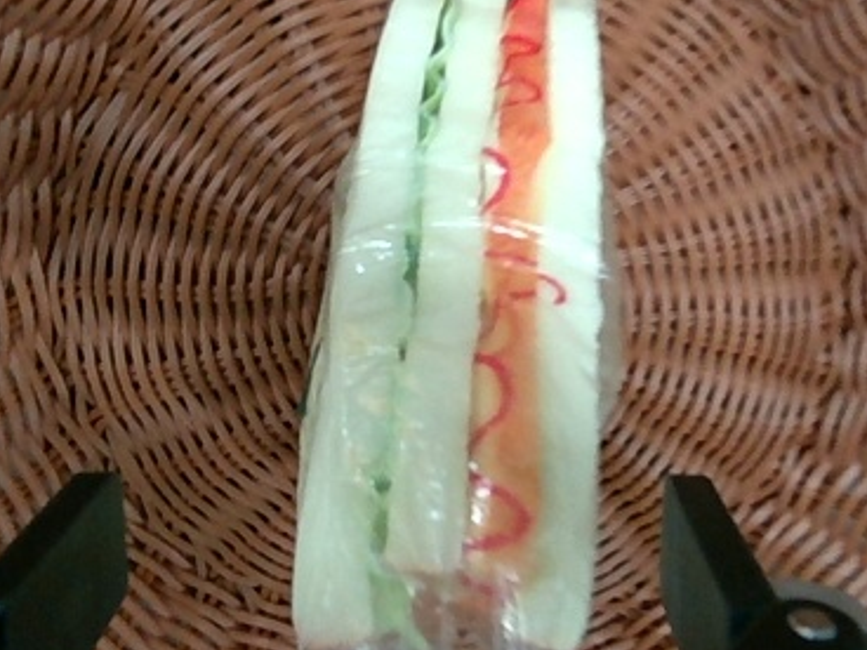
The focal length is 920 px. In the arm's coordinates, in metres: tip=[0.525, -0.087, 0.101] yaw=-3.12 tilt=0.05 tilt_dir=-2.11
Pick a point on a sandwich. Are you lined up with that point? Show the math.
Sandwich: at (462, 328)
Where the gripper would land: (400, 490)
Gap right in the picture ≈ 0.012 m
Gap up in the picture ≈ 0.029 m
Picture right, in the arm's axes = (cos(yaw), sin(yaw)) = (cos(-3.12), sin(-3.12)) = (-1.000, -0.022)
Picture up, in the arm's axes = (-sin(yaw), cos(yaw)) = (0.022, -1.000)
Move = gap right · picture right + gap up · picture up = 0.012 · (-1.000, -0.022) + 0.029 · (0.022, -1.000) = (-0.011, -0.029) m
Target = tip + move = (0.525, -0.087) + (-0.011, -0.029) = (0.514, -0.116) m
Length of the move = √((-0.011)² + (-0.029)²) = 0.031 m
Lined up (within 0.02 m)? 0.031 ≥ 0.02, so no
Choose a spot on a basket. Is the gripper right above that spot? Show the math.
Basket: at (15, 163)
Where the gripper would land: (400, 490)
Gap right in the picture ≈ -0.100 m
Gap up in the picture ≈ 0.053 m
Picture right, in the arm's axes = (cos(yaw), sin(yaw)) = (cos(-3.12), sin(-3.12)) = (-1.000, -0.022)
Picture up, in the arm's axes = (-sin(yaw), cos(yaw)) = (0.022, -1.000)
Move = gap right · picture right + gap up · picture up = -0.100 · (-1.000, -0.022) + 0.053 · (0.022, -1.000) = (0.101, -0.051) m
Target = tip + move = (0.525, -0.087) + (0.101, -0.051) = (0.626, -0.138) m
Length of the move = √(0.101² + (-0.051)²) = 0.113 m
Lined up (within 0.02 m)? 0.113 ≥ 0.02, so no
